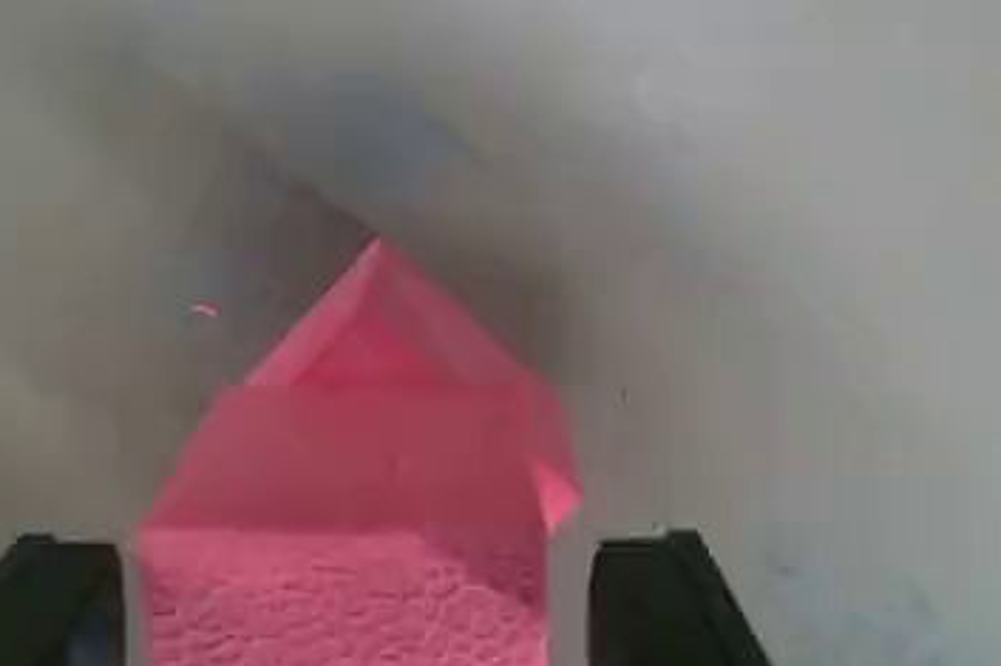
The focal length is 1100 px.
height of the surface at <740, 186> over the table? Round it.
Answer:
Roughly 0 centimetres
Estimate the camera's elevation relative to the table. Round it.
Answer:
Roughly 27 centimetres
